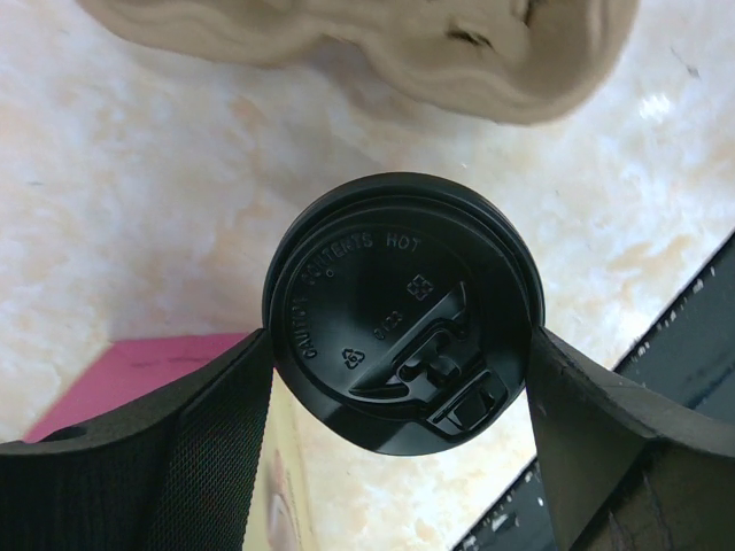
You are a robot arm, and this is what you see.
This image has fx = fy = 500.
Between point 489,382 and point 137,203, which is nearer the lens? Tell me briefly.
It looks like point 489,382 is nearer.
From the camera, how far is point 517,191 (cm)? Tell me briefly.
Approximately 28.0 cm.
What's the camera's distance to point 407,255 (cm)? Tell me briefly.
Its depth is about 14.2 cm.
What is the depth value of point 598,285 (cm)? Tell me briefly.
Roughly 29.9 cm from the viewpoint.
